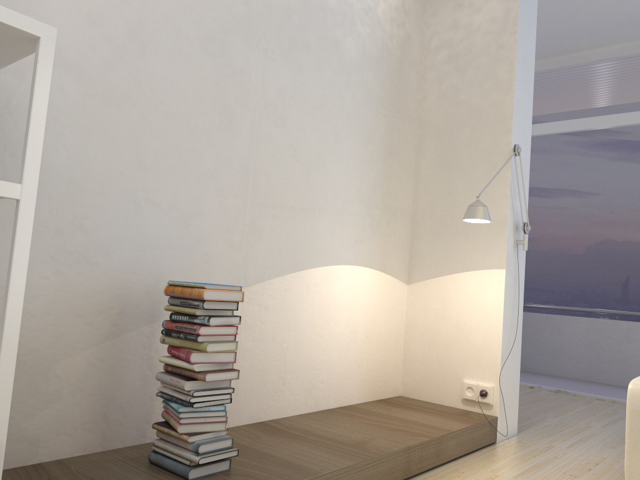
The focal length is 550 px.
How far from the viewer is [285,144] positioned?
3.00m

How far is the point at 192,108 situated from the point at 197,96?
65 millimetres

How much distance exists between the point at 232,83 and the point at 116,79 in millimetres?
624

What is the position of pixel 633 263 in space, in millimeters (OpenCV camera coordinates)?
(5623, 420, 9943)

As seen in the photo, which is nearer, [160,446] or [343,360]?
[160,446]

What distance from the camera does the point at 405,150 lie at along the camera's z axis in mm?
3957

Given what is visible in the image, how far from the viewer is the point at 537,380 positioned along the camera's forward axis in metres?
6.24

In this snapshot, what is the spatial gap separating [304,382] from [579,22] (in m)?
4.41

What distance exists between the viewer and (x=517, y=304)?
3702mm

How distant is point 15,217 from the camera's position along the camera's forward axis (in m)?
1.53

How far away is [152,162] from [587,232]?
9418mm

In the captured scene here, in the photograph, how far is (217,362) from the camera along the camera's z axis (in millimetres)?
2079

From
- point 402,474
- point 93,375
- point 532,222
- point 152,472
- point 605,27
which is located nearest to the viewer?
point 152,472

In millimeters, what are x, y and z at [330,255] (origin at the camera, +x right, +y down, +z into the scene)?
(65, 95, 3305)

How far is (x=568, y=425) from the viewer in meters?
4.13

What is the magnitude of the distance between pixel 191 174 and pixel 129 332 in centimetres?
75

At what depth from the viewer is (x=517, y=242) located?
367 centimetres

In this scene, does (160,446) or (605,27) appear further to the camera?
(605,27)

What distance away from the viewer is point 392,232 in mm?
3828

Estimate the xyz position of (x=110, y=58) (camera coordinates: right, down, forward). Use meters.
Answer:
(-0.84, -0.73, 2.22)

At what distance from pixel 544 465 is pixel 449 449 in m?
0.58

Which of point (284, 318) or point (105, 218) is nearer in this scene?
point (105, 218)

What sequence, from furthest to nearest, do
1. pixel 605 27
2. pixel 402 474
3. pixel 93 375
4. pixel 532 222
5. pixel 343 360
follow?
pixel 532 222
pixel 605 27
pixel 343 360
pixel 402 474
pixel 93 375
